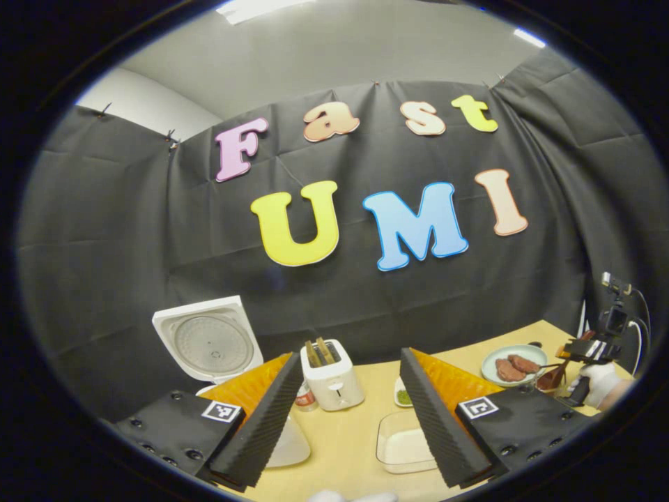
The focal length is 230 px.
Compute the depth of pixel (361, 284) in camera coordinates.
86.4 cm

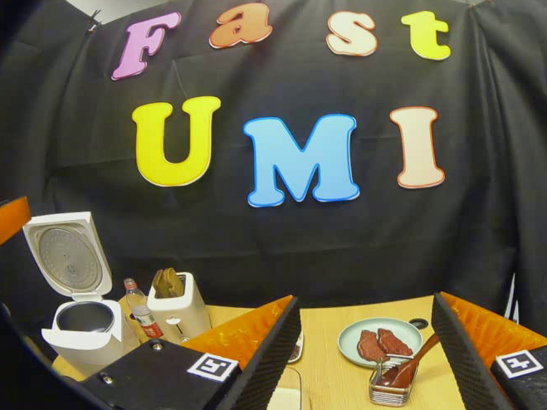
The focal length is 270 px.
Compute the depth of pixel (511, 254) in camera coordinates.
63.3 cm

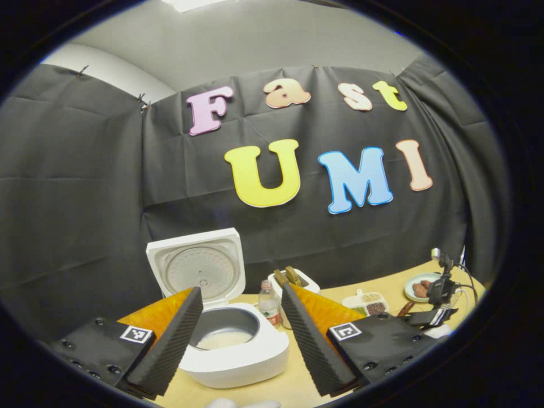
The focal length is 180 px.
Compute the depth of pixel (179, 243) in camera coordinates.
39.9 cm

